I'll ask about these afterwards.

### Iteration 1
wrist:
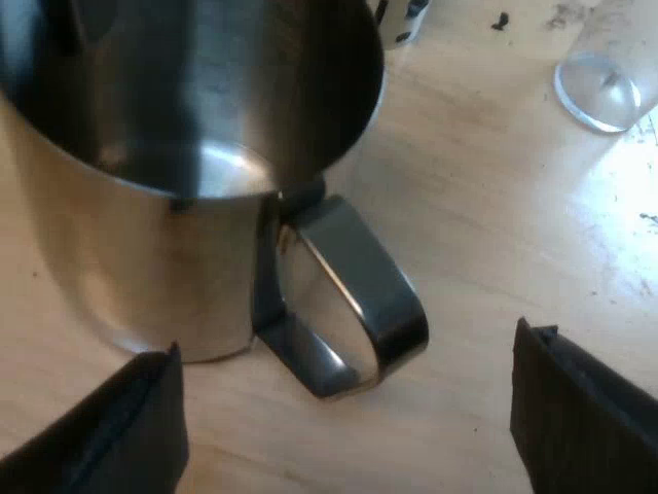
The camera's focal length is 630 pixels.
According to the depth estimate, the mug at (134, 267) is 0.136m from the camera.
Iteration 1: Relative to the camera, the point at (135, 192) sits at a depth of 0.109m.

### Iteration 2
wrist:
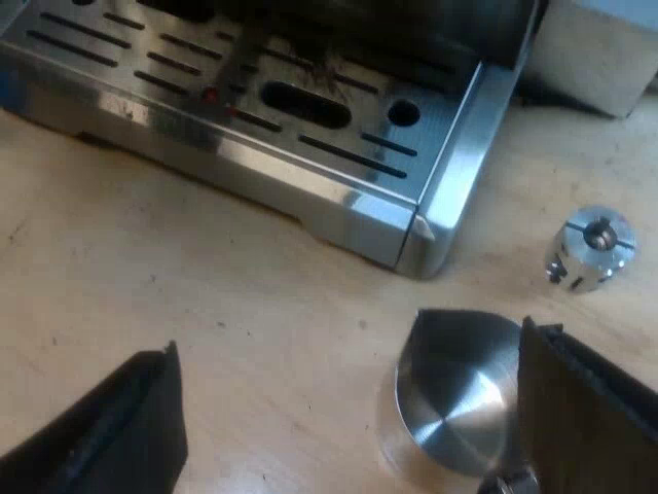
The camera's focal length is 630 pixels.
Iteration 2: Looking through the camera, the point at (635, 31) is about 0.376m away.
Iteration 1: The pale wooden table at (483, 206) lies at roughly 0.236m from the camera.
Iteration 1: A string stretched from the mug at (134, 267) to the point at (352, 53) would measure 0.069m.
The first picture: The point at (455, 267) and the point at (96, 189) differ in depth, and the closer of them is the point at (96, 189).
